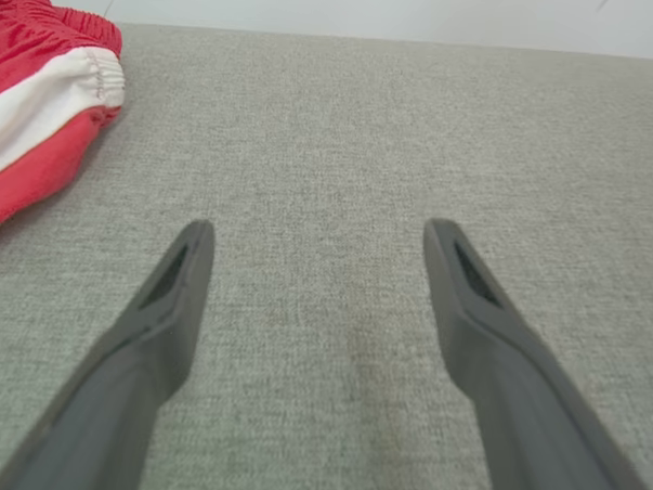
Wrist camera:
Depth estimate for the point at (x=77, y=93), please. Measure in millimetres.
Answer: 175 millimetres
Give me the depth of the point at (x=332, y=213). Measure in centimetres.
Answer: 17.2 centimetres
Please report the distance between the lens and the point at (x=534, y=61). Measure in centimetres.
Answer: 30.1 centimetres
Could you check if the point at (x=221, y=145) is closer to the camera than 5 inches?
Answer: no
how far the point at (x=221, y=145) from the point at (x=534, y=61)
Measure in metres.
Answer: 0.204 metres
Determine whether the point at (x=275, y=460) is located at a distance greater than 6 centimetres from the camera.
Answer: yes
